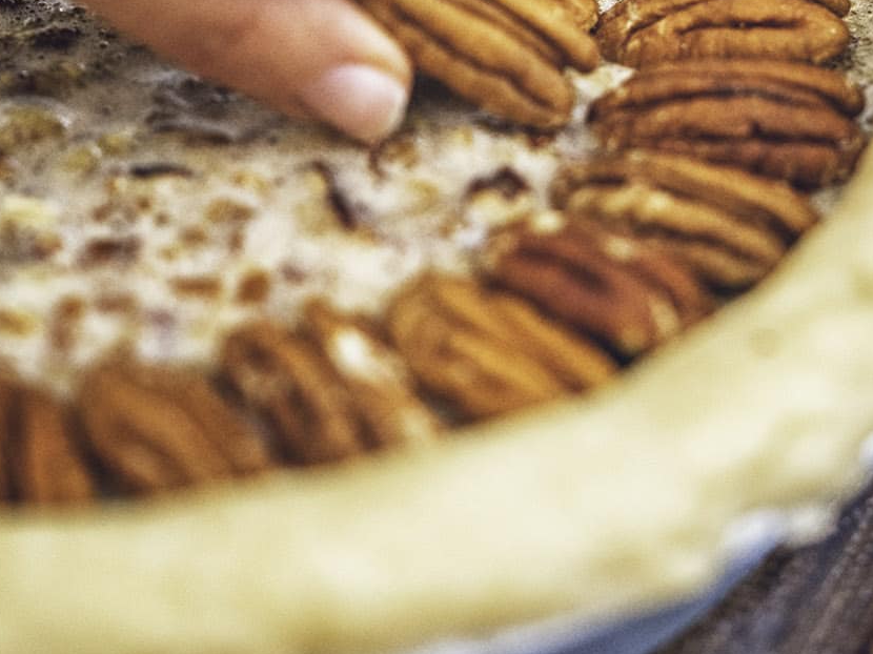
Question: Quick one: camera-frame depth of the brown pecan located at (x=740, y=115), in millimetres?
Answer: 329 mm

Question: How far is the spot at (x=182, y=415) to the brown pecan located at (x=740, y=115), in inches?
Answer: 3.0 in

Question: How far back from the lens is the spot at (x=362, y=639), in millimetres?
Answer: 265 mm

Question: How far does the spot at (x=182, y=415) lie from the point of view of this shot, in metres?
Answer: 0.291 m

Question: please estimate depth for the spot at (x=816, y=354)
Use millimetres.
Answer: 289 mm

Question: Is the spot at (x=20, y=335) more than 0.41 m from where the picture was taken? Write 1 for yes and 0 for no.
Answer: 0

